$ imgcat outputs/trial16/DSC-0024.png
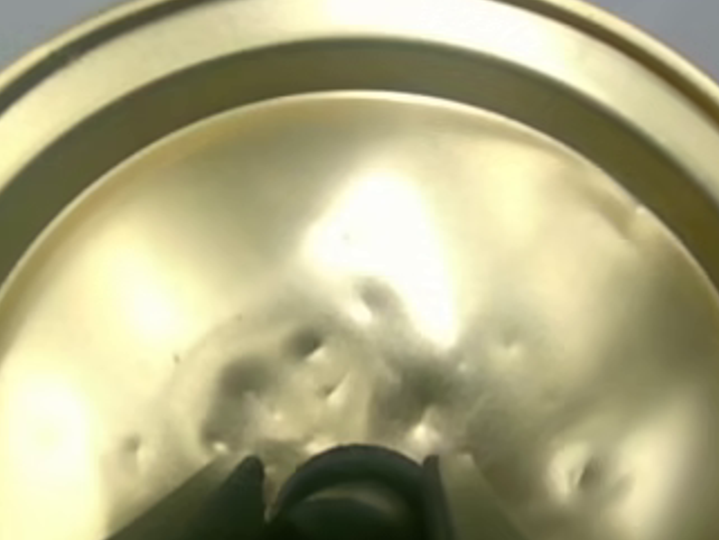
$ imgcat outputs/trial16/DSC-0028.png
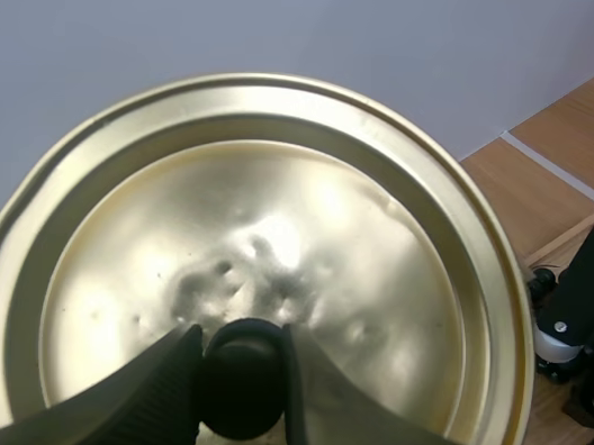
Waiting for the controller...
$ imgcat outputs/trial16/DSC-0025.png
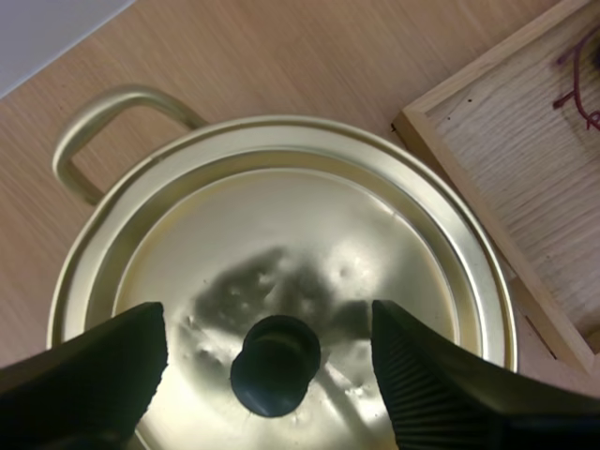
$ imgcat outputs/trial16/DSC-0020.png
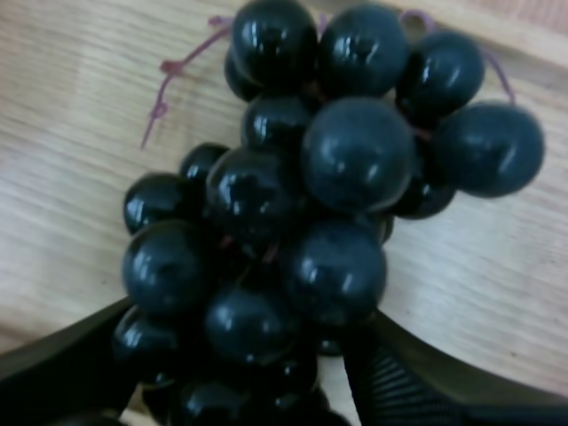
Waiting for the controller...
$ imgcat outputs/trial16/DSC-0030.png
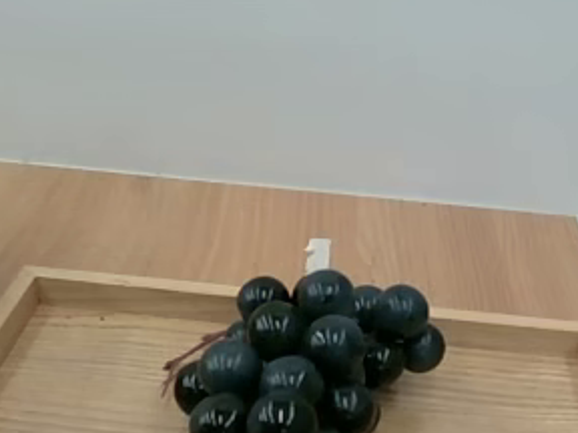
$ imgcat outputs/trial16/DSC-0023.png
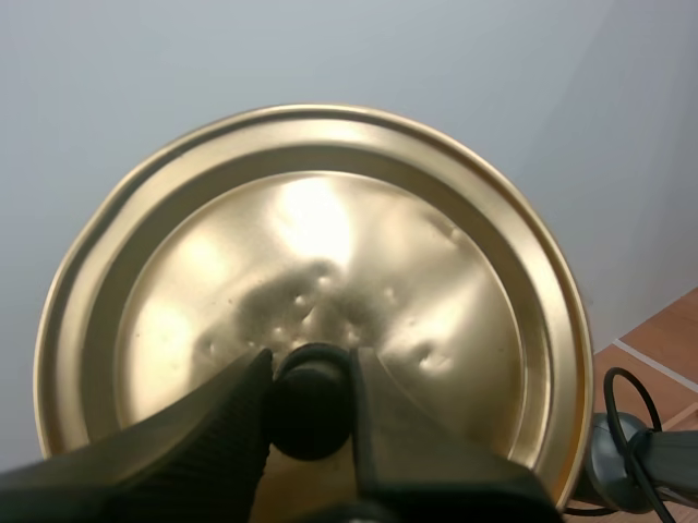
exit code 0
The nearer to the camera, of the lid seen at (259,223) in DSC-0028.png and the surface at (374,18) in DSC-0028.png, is the lid seen at (259,223) in DSC-0028.png.
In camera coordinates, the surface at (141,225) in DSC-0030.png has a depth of 444 mm.
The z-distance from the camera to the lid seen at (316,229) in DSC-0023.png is 151 mm.
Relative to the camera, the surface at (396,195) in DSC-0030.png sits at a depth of 489 mm.
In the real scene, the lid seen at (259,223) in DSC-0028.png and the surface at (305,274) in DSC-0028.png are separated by 24 mm, point to point.
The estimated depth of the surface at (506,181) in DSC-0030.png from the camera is 477 mm.
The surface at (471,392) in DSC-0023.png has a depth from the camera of 145 mm.
